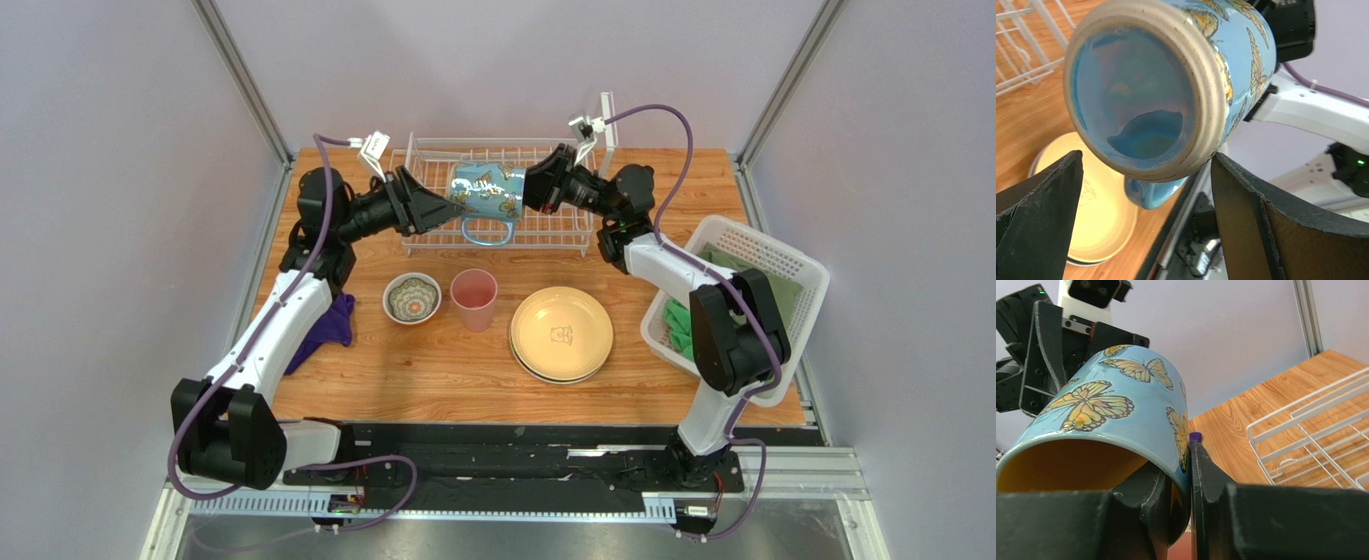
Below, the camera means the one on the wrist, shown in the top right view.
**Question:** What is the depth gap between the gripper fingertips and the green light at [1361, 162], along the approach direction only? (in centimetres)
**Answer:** 14.3 cm.

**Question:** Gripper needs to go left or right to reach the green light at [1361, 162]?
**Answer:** Right.

